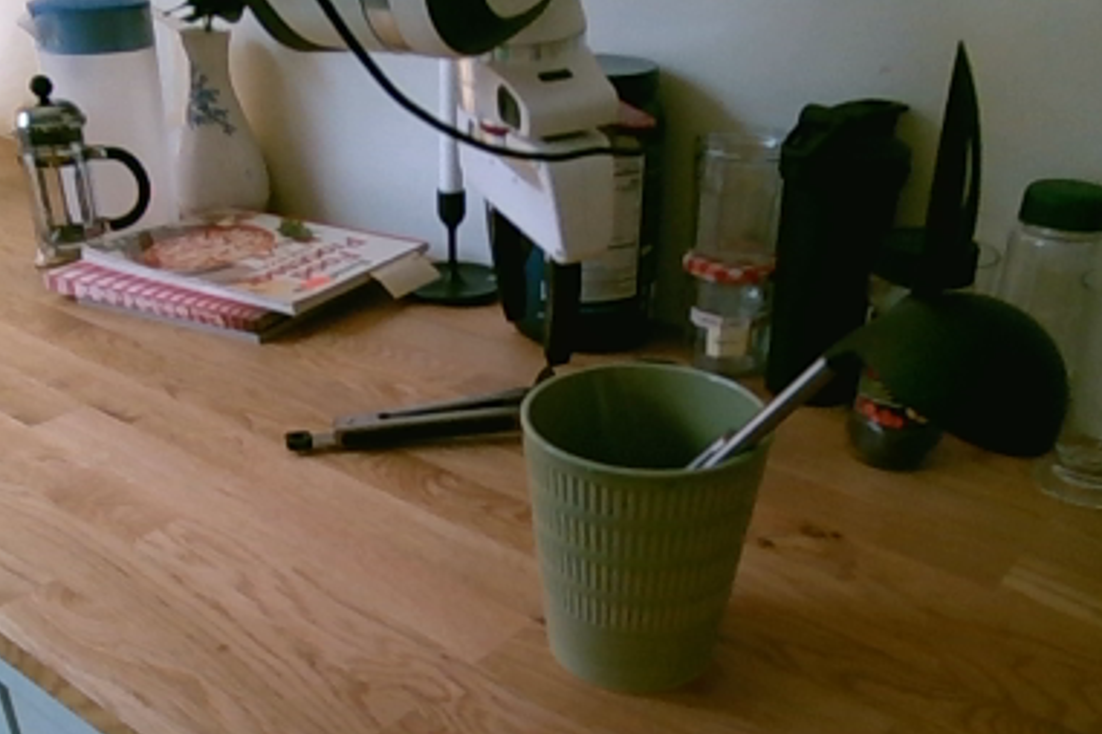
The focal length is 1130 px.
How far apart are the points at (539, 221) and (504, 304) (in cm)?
14.6
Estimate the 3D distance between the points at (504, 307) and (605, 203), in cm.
18.5
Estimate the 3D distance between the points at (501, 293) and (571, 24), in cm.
21.9
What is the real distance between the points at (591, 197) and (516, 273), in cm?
17.1
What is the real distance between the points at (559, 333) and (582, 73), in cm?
17.7
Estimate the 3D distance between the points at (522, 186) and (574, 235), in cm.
6.6
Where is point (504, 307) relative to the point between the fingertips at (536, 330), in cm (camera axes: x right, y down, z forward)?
-2.4, -2.2, 2.5
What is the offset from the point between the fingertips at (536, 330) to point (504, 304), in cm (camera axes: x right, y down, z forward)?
-2.4, -2.4, 2.4
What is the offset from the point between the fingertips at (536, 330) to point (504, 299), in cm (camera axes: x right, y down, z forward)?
-2.4, -2.8, 2.1
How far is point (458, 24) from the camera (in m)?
0.615
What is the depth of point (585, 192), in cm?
70.1
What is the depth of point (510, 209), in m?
0.782
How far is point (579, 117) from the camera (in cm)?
68.5
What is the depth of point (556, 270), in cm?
76.5
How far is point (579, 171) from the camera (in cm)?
69.5
